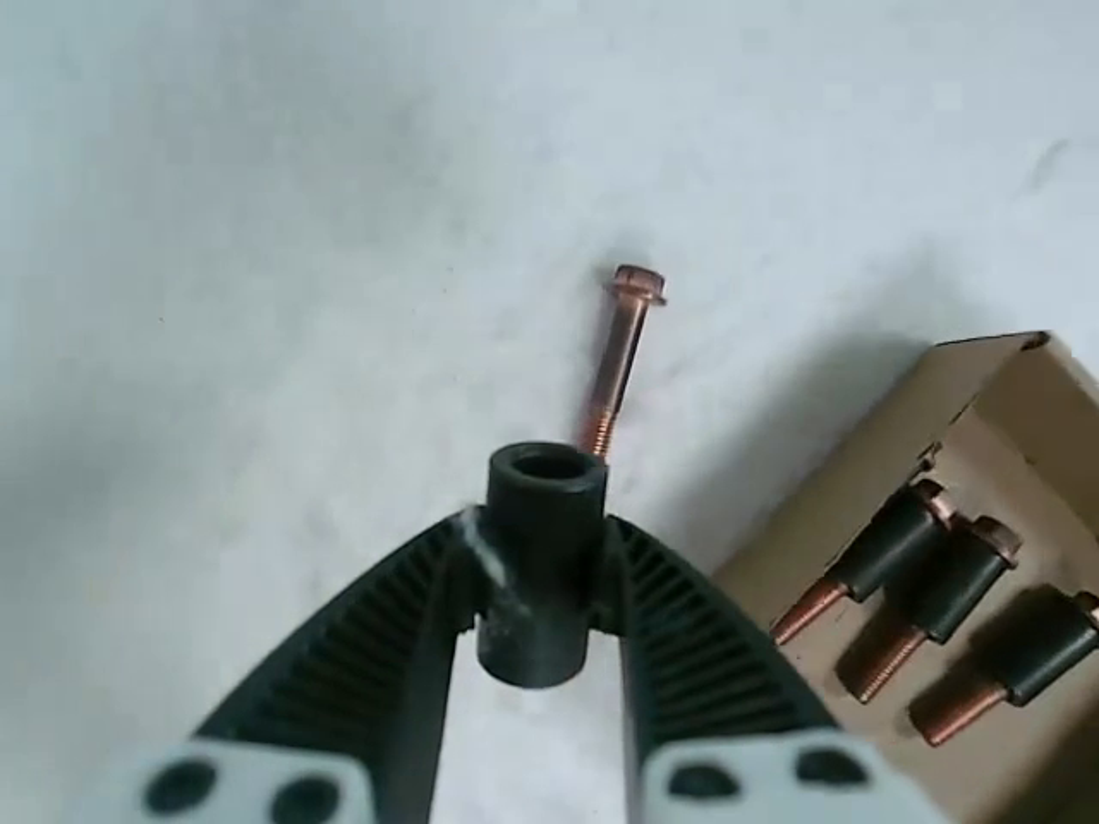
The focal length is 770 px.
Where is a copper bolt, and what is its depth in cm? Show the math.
Location: (639, 287)
Opposite edges: (584, 432), (647, 270)
Apparent size = sqrt((647 - 584)**2 + (432 - 270)**2) = 174 px
Physical size ~ 5.0 cm
Depth = focal length * physical size / apparent size = 770 * 5.0 / 174 = 22.1 cm
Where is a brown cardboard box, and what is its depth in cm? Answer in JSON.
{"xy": [993, 416], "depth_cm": 23.7}
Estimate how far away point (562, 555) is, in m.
0.118
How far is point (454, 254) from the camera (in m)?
0.223
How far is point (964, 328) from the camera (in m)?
0.243
